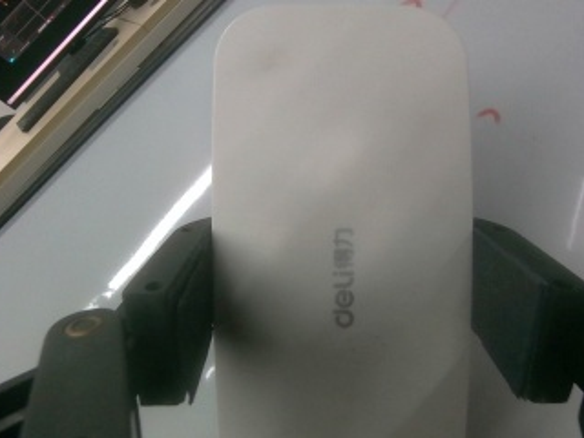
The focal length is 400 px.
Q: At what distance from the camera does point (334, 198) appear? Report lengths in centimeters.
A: 9.3 cm.
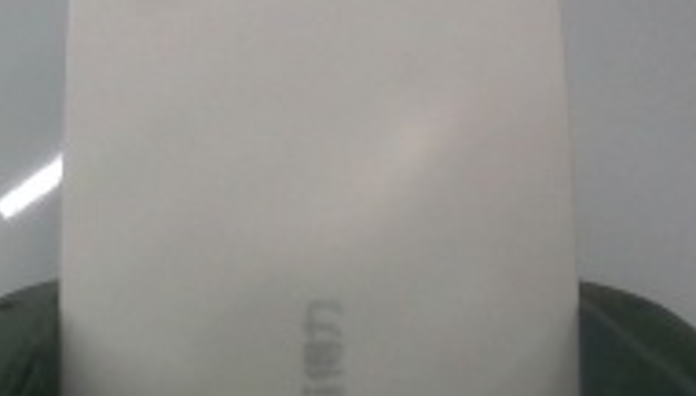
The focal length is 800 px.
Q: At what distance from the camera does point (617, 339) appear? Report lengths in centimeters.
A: 8.9 cm.
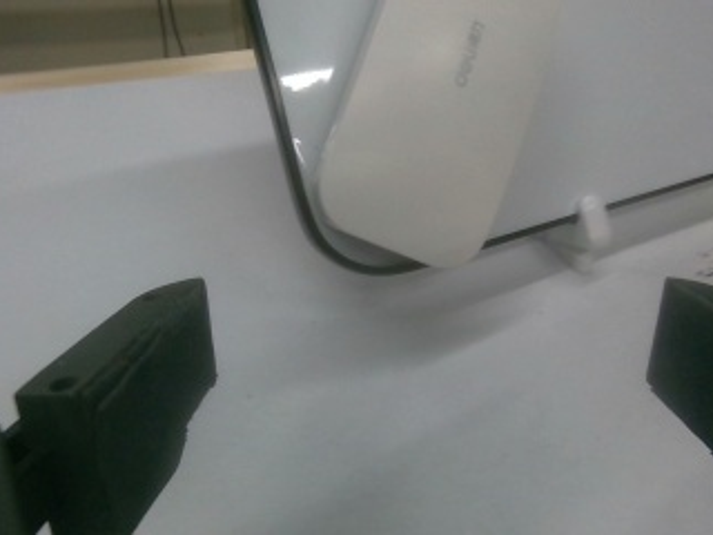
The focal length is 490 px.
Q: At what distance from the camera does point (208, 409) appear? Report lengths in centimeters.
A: 16.8 cm.
